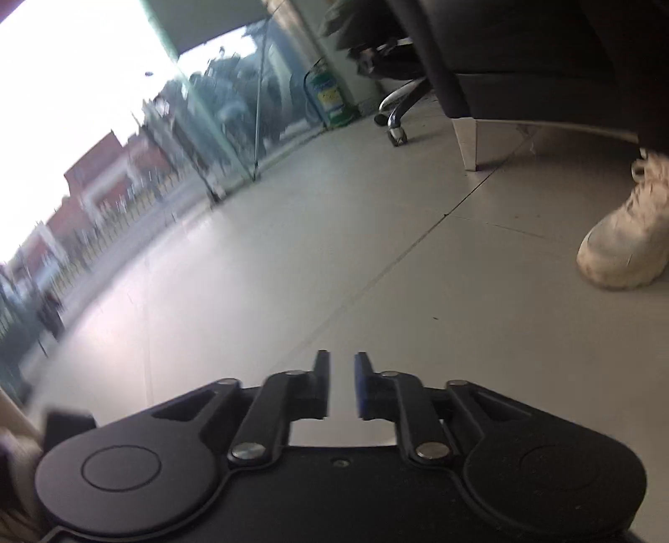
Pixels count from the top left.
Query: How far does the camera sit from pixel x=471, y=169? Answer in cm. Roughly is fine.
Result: 54
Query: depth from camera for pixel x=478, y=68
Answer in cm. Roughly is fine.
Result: 38
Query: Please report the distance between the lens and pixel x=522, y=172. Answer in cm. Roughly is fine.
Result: 46
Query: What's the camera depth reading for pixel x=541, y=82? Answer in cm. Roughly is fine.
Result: 31
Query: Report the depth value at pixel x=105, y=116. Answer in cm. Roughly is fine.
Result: 144
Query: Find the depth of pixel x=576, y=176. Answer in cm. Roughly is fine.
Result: 38
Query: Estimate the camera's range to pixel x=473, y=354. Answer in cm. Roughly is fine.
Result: 27
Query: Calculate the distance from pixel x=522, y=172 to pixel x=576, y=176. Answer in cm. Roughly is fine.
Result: 10
